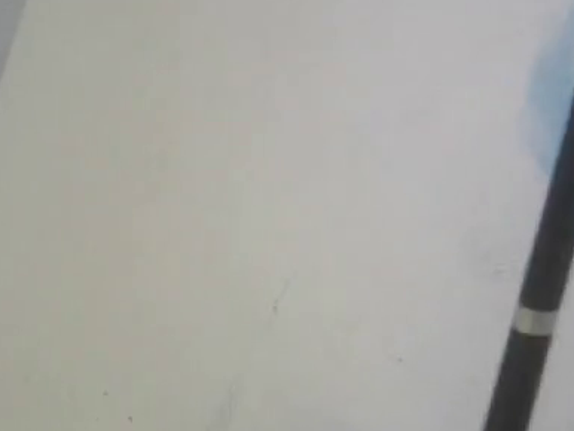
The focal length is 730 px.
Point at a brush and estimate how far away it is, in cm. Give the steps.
Position in the image: (534, 320)
Edge pixels: (502, 365), (542, 376)
Span in pixels = sqrt((542 - 502)**2 + (376 - 365)**2) = 41 px
Physical span ~ 1.1 cm
Depth = focal length * physical span / span in pixels = 730 * 1.1 / 41 = 19.6 cm
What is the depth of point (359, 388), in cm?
23.8
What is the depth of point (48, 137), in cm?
35.9
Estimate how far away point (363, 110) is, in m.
0.235
